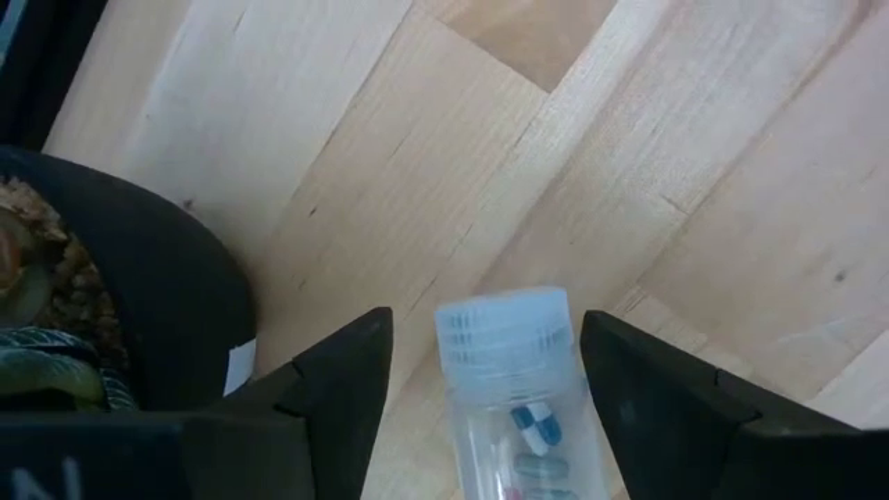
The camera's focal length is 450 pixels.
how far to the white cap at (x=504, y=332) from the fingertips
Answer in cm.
0.4 cm.
